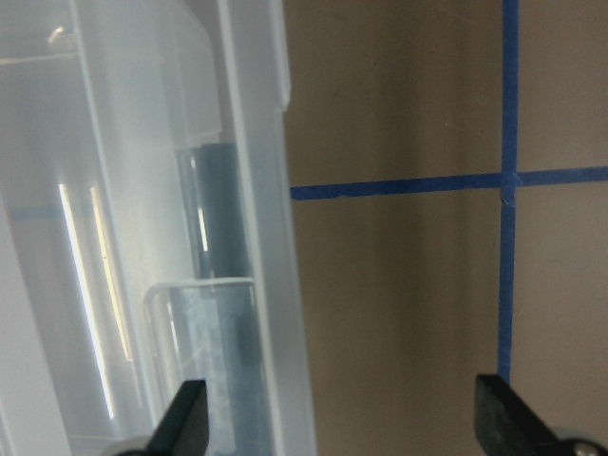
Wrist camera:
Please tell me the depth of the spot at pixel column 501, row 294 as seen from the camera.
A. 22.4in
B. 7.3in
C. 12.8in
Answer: C
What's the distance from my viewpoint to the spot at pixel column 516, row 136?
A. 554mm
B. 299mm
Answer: B
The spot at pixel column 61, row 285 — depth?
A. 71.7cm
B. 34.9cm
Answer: B
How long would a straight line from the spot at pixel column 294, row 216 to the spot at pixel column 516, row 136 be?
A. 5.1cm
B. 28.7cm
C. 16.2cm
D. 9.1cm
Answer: C
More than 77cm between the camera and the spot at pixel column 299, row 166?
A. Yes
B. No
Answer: B
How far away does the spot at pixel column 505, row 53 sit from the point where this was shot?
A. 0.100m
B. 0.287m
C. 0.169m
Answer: B
